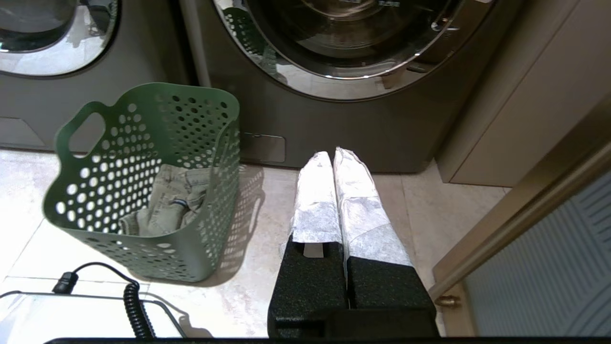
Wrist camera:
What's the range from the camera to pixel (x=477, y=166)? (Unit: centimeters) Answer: It's about 88.5 centimeters away.
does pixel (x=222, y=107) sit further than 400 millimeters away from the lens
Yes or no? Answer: yes
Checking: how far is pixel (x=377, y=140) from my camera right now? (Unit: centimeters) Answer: Roughly 83.6 centimeters.
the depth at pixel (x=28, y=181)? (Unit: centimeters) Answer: The depth is 86.9 centimeters.
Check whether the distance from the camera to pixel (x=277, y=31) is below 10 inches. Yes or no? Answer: no
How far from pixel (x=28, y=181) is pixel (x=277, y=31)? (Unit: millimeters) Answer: 835 millimeters
